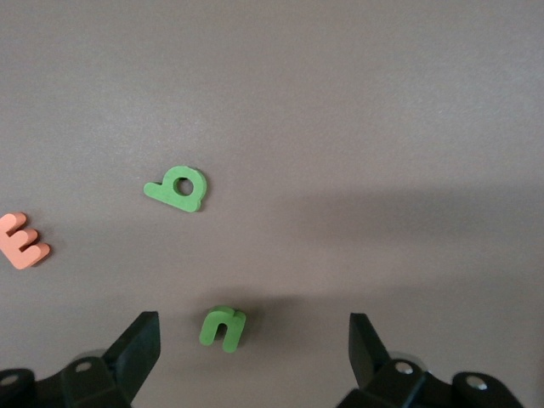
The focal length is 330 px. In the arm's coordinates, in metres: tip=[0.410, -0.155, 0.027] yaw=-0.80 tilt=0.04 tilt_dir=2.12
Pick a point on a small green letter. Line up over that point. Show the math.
Small green letter: at (222, 314)
Spot straight below the gripper: (259, 304)
Gap right in the image ≈ -0.021 m
Gap up in the image ≈ -0.003 m
Image right, in the arm's axes = (cos(yaw), sin(yaw)) = (cos(-0.80), sin(-0.80)) = (0.697, -0.717)
Image up, in the arm's axes = (-sin(yaw), cos(yaw)) = (0.717, 0.697)
Move = gap right · image right + gap up · image up = -0.021 · (0.697, -0.717) + (-0.003) · (0.717, 0.697) = (-0.017, 0.013) m
New position = tip + move = (0.410, -0.155) + (-0.017, 0.013) = (0.393, -0.142) m
Length of the move = √((-0.017)² + 0.013²) = 0.021 m
Lined up to begin with (within 0.02 m)? 0.021 ≥ 0.02, so no
